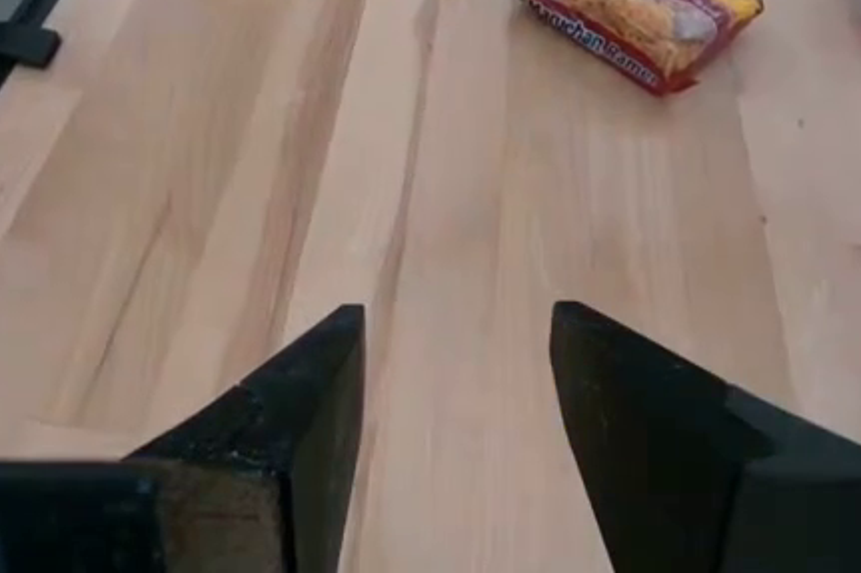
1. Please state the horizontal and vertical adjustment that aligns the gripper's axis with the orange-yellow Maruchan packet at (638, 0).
It's 12.9 centimeters right and 4.2 centimeters up.
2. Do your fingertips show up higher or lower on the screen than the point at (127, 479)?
In the picture, the fingertips appear higher than the point at (127, 479).
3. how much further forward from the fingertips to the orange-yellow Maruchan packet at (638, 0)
About 29.5 centimeters, forward only.
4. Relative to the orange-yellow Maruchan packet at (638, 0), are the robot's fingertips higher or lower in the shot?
In the shot, the robot's fingertips appear lower than the orange-yellow Maruchan packet at (638, 0).
